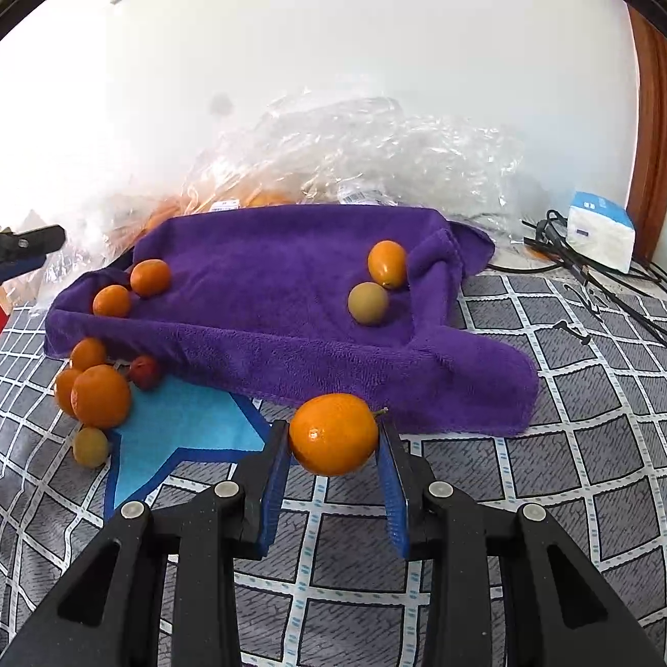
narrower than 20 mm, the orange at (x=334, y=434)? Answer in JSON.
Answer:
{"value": false}
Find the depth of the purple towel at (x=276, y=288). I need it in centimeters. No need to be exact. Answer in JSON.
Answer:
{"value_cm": 25}
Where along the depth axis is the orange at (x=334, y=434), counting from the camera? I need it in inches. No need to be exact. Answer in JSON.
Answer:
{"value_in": 4}
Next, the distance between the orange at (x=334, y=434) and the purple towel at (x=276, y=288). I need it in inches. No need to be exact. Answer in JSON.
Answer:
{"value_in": 7}
